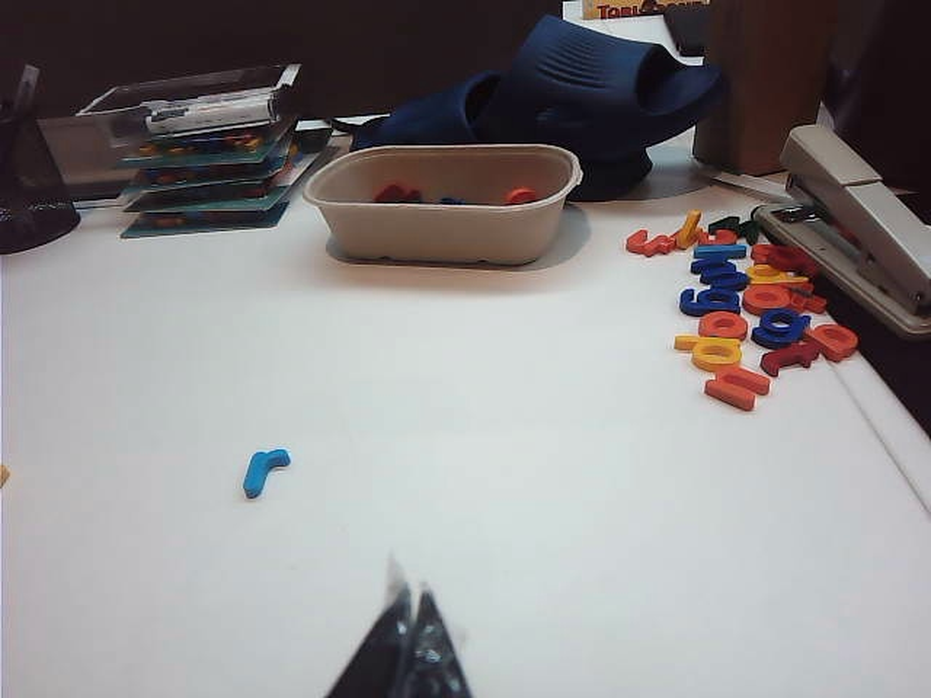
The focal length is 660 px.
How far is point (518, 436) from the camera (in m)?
0.307
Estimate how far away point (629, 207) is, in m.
0.500
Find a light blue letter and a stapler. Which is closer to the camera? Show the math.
Light blue letter: at (264, 468), depth ≈ 29.8 cm
Stapler: at (860, 220), depth ≈ 36.4 cm
Depths: 29.8 < 36.4
Answer: light blue letter
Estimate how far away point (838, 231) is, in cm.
39.5
